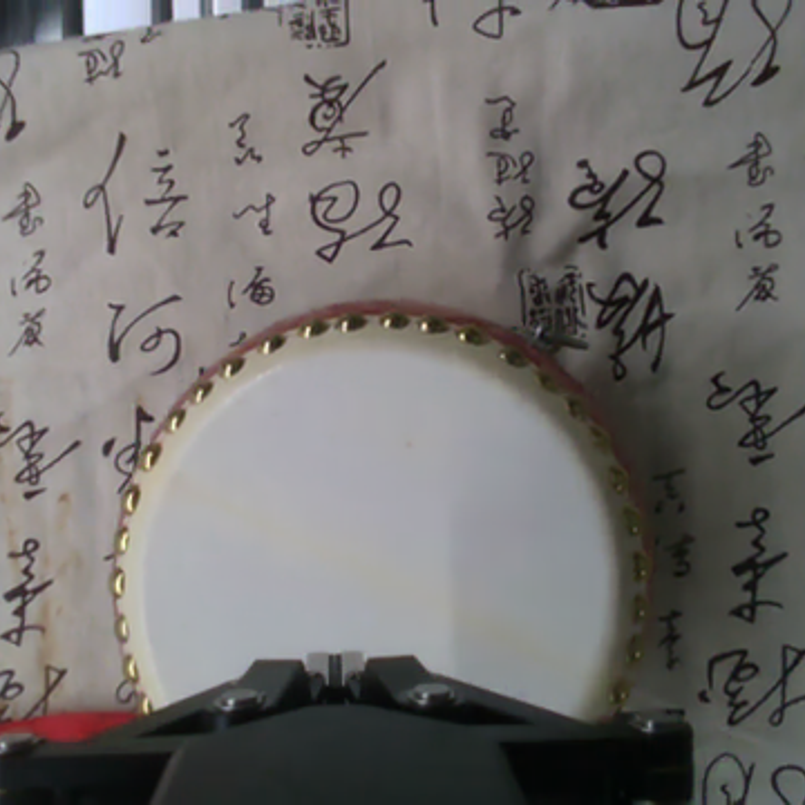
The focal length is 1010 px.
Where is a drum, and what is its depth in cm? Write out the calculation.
Position in the image: (379, 504)
Endpoints: (120, 504), (637, 512)
Size in pixels = √((637 - 120)² + (512 - 504)²) = 517 px
Real size ≈ 15.7 cm
Distance = focal length · real size / size in pixels = 1010 · 15.7 / 517 = 30.7 cm
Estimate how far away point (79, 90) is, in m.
0.43
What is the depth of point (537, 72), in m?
0.41
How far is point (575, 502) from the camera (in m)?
0.30
